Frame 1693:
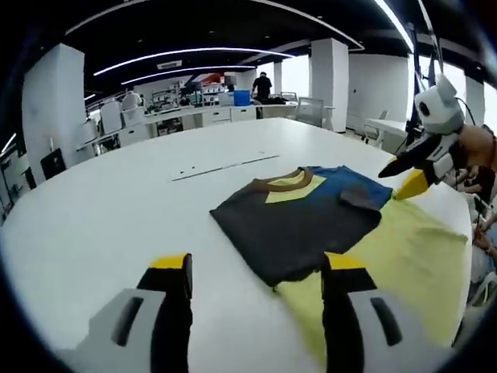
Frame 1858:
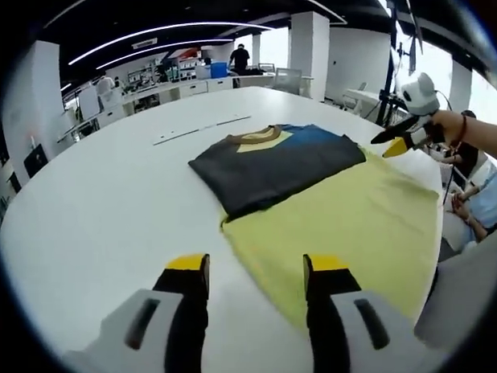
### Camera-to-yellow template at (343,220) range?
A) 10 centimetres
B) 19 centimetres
B)

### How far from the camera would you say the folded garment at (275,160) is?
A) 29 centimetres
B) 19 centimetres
A)

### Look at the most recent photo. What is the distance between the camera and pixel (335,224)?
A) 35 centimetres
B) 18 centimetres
B)

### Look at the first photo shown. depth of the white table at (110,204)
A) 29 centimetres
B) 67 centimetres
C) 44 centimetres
A)

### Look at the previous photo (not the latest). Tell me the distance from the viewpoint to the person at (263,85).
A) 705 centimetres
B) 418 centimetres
B)

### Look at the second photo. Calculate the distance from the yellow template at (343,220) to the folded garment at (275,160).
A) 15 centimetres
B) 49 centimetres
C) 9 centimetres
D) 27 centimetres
A)

